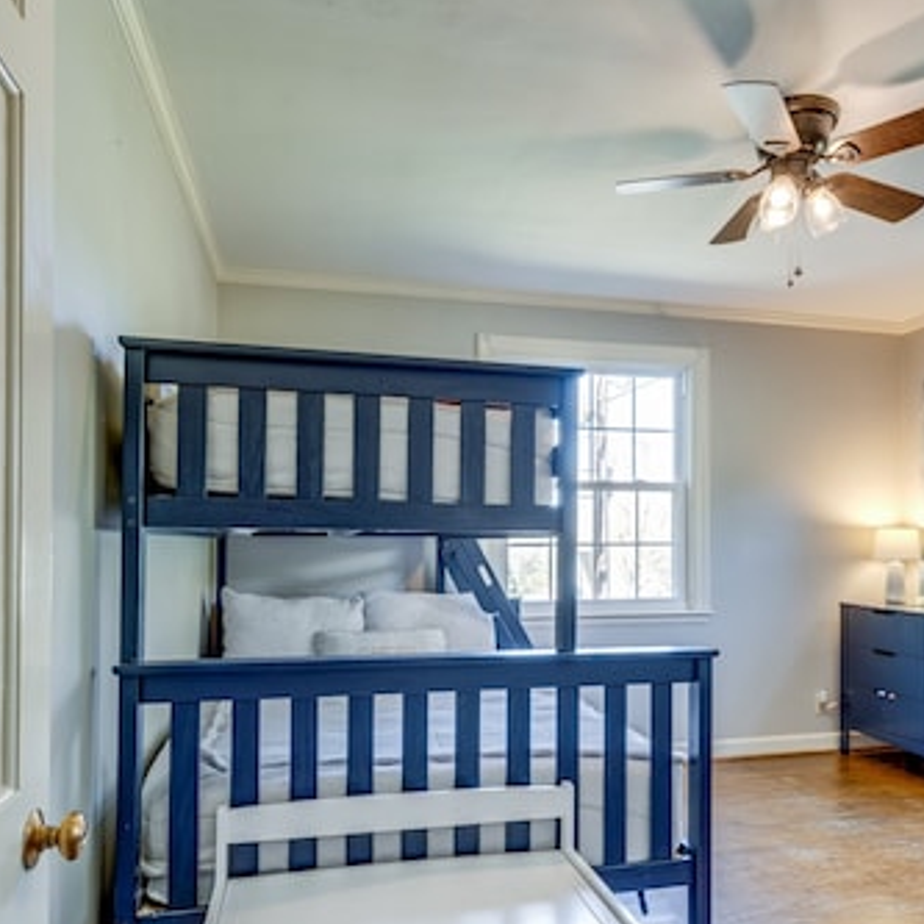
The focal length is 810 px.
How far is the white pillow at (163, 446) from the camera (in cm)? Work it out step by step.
Edge pixels: (161, 394), (160, 491)
True size: about 23.4 cm
Size in pixels = sqrt((161 - 160)^2 + (491 - 394)^2) = 97 px
Depth = focal length * true size / size in pixels = 810 * 23.4 / 97 = 195.4 cm
